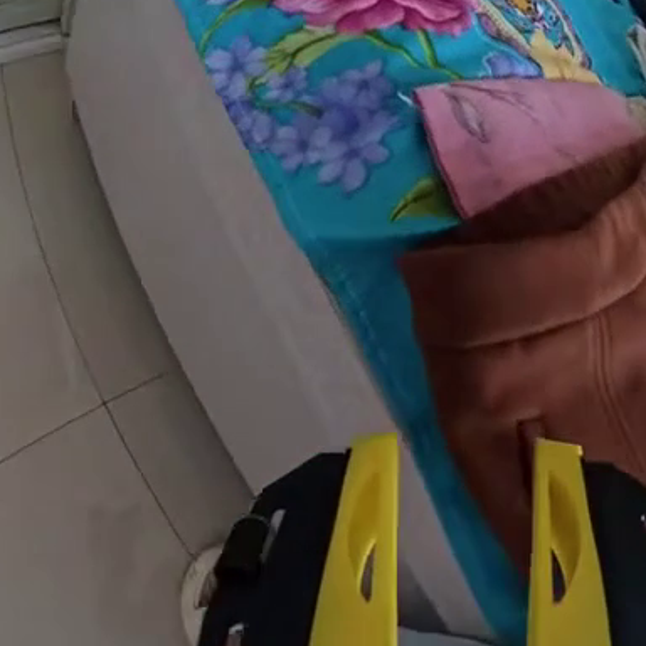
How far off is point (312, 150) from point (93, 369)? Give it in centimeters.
Approximately 47.0 centimeters.
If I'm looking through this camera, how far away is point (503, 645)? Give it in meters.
Estimated at 0.187 meters.
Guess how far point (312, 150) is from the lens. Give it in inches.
Somewhere near 8.4 inches.
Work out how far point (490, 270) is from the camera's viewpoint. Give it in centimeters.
It's roughly 16.6 centimeters from the lens.
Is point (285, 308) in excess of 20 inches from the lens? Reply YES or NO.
NO.
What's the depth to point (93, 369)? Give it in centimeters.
Somewhere near 57.2 centimeters.
